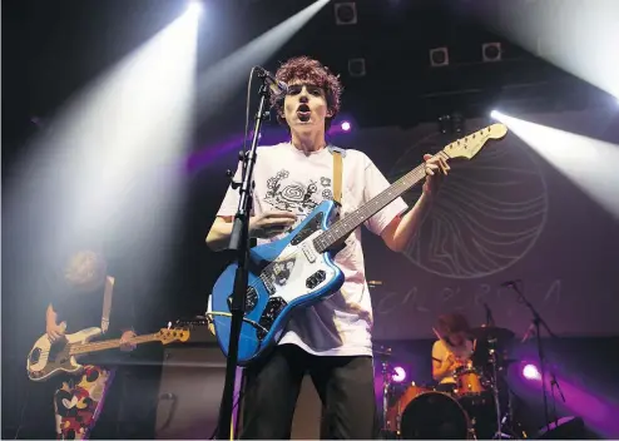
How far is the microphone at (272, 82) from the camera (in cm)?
258.0
